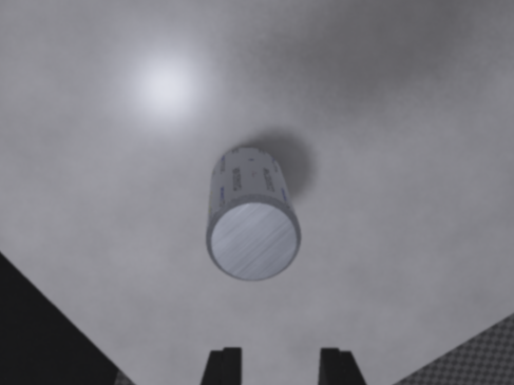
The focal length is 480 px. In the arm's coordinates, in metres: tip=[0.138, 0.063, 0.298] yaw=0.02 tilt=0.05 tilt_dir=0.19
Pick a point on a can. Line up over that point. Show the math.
Can: at (250, 216)
Where the gripper would land: (243, 127)
Gap right in the image ≈ 0.000 m
Gap up in the image ≈ -0.030 m
Image right, in the arm's axes = (cos(yaw), sin(yaw)) = (cos(0.02), sin(0.02)) = (1.000, 0.020)
Image up, in the arm's axes = (-sin(yaw), cos(yaw)) = (-0.020, 1.000)
Move = gap right * image right + gap up * image up = 0.000 * (1.000, 0.020) + (-0.030) * (-0.020, 1.000) = (0.001, -0.030) m
New position = tip + move = (0.138, 0.063) + (0.001, -0.030) = (0.139, 0.033) m
Length of the move = sqrt(0.001^2 + (-0.030)^2) = 0.030 m
Lined up before the move (within 0.02 m)? 0.030 >= 0.02, so no
